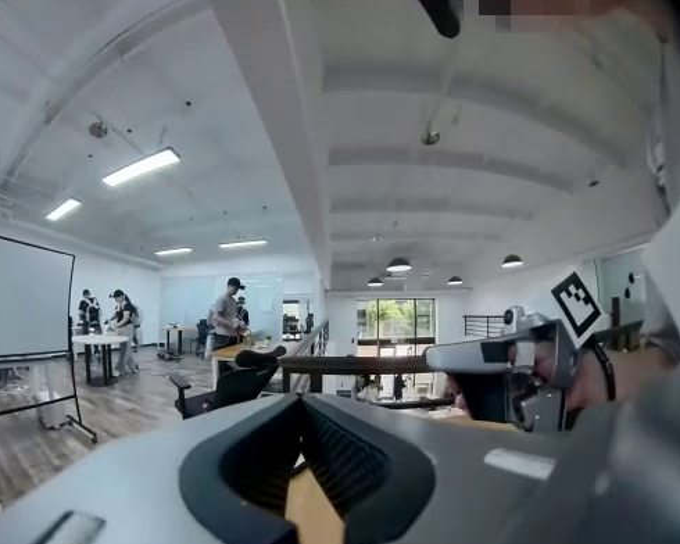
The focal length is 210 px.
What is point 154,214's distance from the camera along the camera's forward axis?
4.000m

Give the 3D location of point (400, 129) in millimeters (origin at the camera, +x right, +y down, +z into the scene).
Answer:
(975, -2179, 2957)

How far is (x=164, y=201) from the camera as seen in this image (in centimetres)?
369.2

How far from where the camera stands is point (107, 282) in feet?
11.056

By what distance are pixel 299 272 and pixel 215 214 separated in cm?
279.6

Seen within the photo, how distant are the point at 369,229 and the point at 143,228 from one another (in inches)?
256.64

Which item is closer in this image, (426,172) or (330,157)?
(330,157)

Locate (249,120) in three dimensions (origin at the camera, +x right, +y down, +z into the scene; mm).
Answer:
(-1172, -2175, 2451)

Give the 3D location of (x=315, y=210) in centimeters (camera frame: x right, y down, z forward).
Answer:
(-22.1, -59.4, 197.2)

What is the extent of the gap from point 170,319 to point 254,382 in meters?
5.944

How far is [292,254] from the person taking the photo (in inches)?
237.54

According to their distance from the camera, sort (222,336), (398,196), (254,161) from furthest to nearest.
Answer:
(398,196)
(254,161)
(222,336)

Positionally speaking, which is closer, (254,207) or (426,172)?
(426,172)

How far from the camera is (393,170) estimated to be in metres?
3.852

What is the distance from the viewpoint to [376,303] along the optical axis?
6.819 metres

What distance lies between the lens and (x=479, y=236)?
6499 millimetres

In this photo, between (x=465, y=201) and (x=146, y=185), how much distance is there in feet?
23.552

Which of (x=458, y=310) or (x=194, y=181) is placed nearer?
(x=194, y=181)

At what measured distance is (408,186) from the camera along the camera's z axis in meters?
4.398

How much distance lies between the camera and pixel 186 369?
3437 mm

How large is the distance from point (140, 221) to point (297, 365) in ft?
20.519

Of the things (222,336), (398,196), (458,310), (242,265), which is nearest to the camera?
(222,336)

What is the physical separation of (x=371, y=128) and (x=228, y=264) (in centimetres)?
505.4
